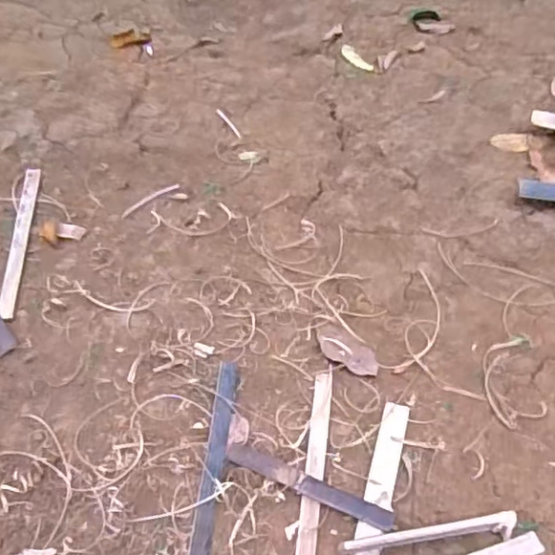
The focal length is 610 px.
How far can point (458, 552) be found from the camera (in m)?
0.68

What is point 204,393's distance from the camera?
80.3 cm

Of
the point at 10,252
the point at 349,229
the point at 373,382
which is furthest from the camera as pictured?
the point at 349,229

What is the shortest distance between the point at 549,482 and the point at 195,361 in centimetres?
47.8

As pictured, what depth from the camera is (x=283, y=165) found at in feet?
3.95

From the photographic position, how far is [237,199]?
3.668 ft

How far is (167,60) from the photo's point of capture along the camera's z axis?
1.46 m

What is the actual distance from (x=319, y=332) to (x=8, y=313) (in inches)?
17.65

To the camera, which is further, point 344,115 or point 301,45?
point 301,45

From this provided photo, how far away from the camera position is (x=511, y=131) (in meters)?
1.28

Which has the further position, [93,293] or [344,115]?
[344,115]

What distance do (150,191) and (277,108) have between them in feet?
1.20

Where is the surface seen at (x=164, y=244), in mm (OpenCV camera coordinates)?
(-185, -53, 999)

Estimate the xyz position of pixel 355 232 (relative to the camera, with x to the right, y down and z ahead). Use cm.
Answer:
(12.8, -7.1, 104.3)

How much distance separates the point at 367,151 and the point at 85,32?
0.78m

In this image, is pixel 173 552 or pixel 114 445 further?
pixel 114 445

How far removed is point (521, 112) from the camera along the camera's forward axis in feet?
4.39

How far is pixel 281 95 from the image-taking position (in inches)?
53.98

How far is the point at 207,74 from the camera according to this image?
1.42 meters

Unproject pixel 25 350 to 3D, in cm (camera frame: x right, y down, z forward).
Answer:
(-34.6, 9.9, 80.9)

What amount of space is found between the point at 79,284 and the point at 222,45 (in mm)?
852

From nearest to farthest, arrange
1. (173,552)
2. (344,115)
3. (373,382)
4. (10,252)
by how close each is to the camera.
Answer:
(173,552) < (373,382) < (10,252) < (344,115)

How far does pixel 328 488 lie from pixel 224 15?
1303 millimetres
